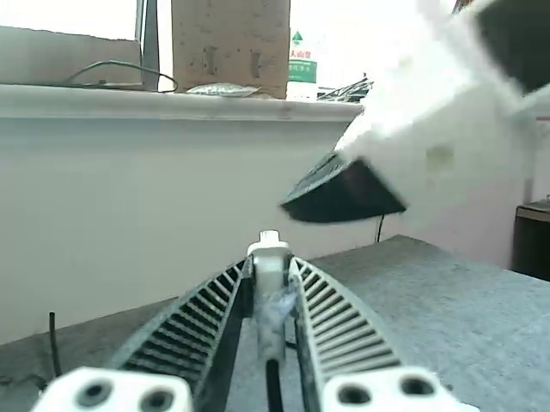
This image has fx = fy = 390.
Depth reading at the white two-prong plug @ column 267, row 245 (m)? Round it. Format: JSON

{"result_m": 0.13}

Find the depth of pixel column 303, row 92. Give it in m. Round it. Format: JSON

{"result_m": 0.68}

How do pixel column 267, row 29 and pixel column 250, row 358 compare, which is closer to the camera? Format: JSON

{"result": "pixel column 250, row 358"}

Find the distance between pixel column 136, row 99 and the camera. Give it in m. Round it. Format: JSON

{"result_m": 0.42}

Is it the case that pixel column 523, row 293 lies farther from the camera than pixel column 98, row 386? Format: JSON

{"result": true}

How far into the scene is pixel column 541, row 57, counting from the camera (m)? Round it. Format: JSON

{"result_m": 0.10}

